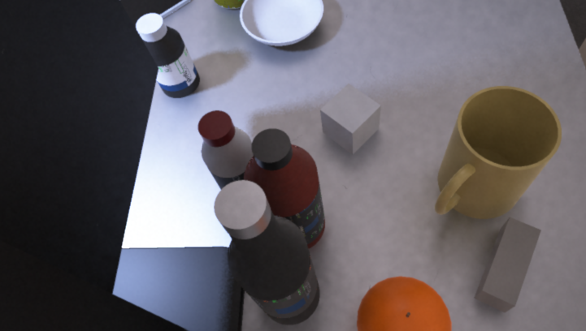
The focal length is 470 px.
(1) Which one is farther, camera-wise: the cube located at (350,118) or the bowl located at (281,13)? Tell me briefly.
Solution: The bowl, it's more distant.
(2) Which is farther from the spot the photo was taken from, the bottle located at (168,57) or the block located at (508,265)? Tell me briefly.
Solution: The bottle is the more distant one.
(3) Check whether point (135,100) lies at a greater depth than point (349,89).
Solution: no
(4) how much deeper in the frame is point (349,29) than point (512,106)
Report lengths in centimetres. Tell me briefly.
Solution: That's about 18cm.
